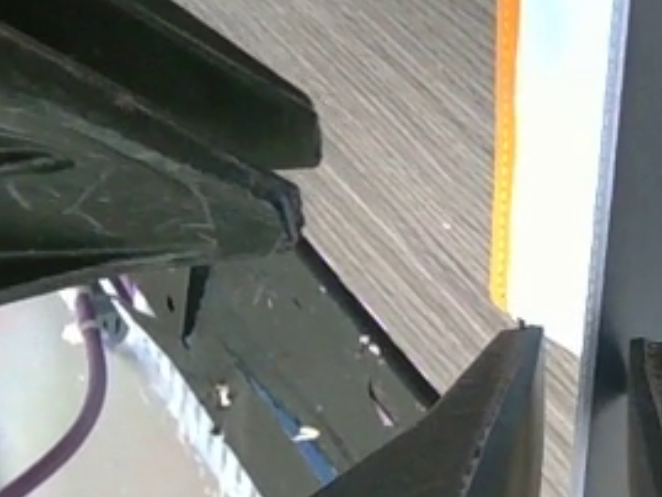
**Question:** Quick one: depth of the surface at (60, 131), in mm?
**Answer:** Looks like 166mm.

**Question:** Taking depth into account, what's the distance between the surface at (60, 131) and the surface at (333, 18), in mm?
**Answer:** Somewhere around 140mm.

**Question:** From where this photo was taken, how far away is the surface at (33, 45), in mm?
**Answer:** Approximately 164mm.

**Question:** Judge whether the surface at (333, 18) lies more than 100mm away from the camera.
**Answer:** Yes.

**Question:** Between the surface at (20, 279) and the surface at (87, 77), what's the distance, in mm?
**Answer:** Best guess: 38mm.

